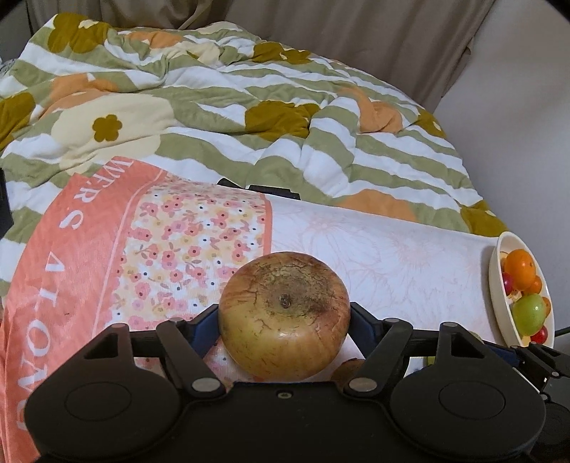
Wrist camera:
**Question:** How far is the surface at 195,37 away from the brown apple seen at 284,315? Use cm. Just the number.
**Answer:** 101.6

**Question:** Estimate the extra distance from the camera to the surface at 144,104 compared with the surface at 151,302. Use cm. Just the number.
**Answer:** 28.8

**Question:** Work out whether the surface at 244,197 or the brown apple seen at 284,315 is the more distant one.
**Answer:** surface at 244,197

**Question:** Of the surface at 293,341 and the surface at 448,188, which sits deeper in the scene?
**Answer:** surface at 448,188

**Question:** Tell me the depth offset from the surface at 264,282 to the surface at 195,37. Use cm. Just the number.
**Answer:** 55.9

